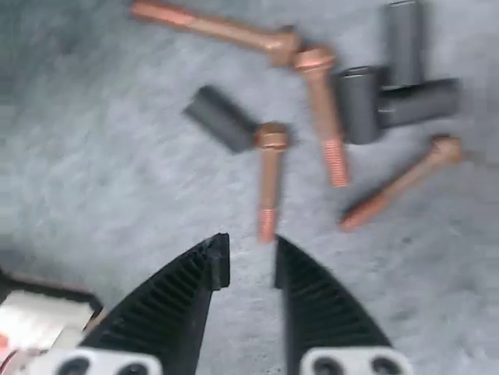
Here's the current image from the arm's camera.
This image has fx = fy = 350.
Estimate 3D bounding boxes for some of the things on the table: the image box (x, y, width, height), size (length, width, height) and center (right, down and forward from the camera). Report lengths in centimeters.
1. copper bolt: [295, 46, 54, 141]; [7.4, 1.6, 1.6]; [3.9, -3.2, 17.6] cm
2. dark grey cylinder: [379, 79, 82, 49]; [3.7, 1.6, 1.6]; [8.0, -4.2, 16.9] cm
3. dark grey cylinder: [183, 85, 75, 68]; [3.6, 1.7, 1.6]; [-1.2, -3.5, 17.8] cm
4. copper bolt: [256, 122, 32, 121]; [7.2, 1.6, 1.6]; [1.2, 0.0, 19.4] cm

